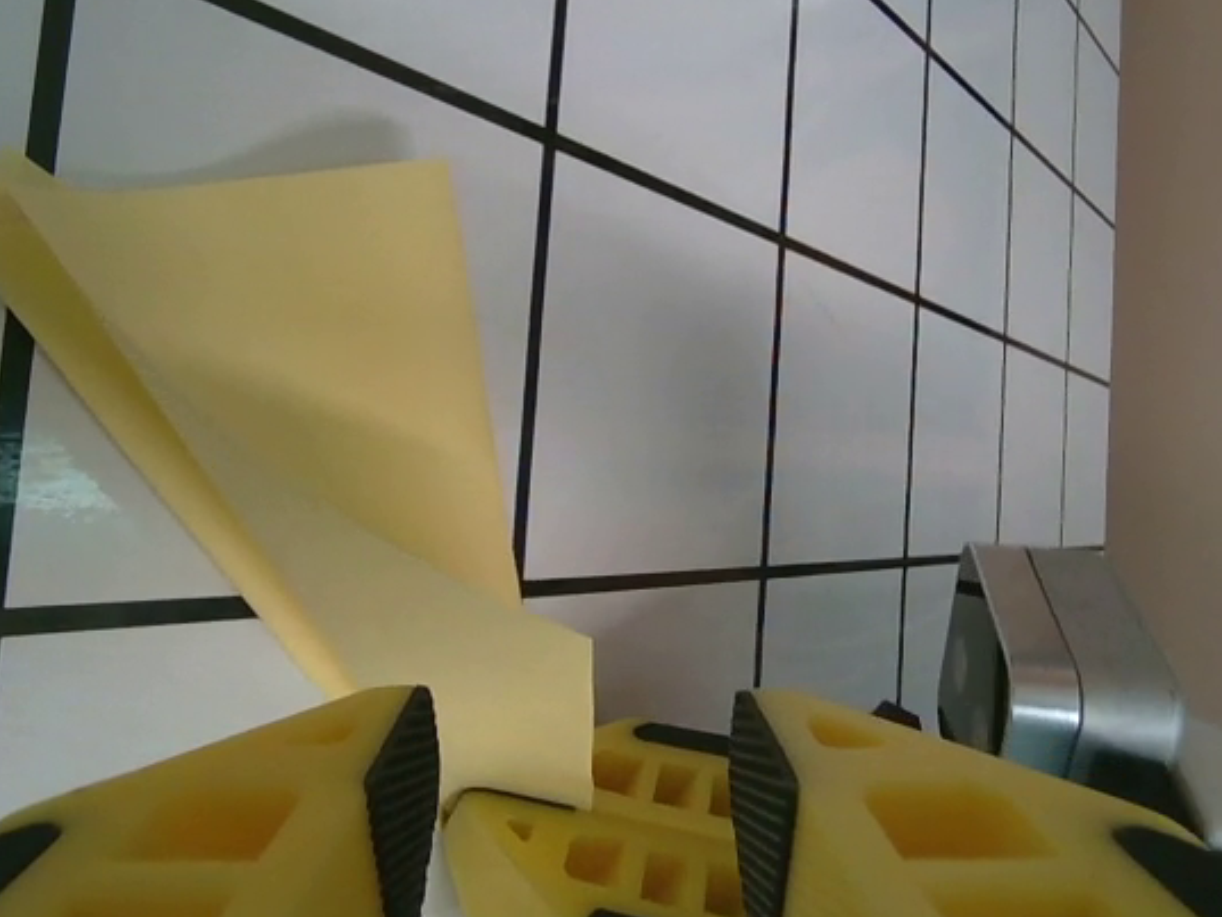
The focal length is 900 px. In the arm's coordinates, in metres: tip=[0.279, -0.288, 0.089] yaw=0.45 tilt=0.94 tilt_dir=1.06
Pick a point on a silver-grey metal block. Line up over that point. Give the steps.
Silver-grey metal block: at (1041, 656)
Where the gripper would land: (221, 616)
Gap right in the image ≈ 0.070 m
Gap up in the image ≈ -0.002 m
Image right, in the arm's axes = (cos(yaw), sin(yaw)) = (cos(0.45), sin(0.45)) = (0.900, 0.435)
Image up, in the arm's axes = (-sin(yaw), cos(yaw)) = (-0.435, 0.900)
Move = gap right · image right + gap up · image up = 0.070 · (0.900, 0.435) + (-0.002) · (-0.435, 0.900) = (0.064, 0.029) m
Target = tip + move = (0.279, -0.288) + (0.064, 0.029) = (0.343, -0.259) m
Length of the move = √(0.064² + 0.029²) = 0.070 m
Lined up already (within 0.02 m)? 0.070 ≥ 0.02, so no
